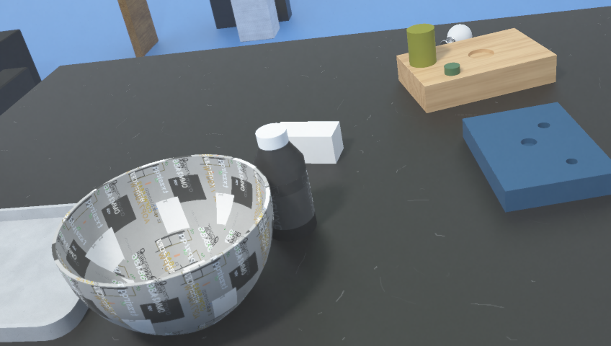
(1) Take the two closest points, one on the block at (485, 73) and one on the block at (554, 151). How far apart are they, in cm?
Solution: 8.0
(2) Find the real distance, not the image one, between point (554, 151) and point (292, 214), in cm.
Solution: 27.8
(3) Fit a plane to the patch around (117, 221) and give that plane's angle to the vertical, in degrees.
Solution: 16
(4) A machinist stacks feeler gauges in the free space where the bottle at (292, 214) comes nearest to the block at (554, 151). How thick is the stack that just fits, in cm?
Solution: 18.5
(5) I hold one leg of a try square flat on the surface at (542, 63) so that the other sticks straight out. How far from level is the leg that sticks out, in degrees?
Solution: 0
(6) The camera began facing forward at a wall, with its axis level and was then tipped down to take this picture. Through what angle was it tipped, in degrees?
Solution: 31
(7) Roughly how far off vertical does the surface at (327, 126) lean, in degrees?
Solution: 90
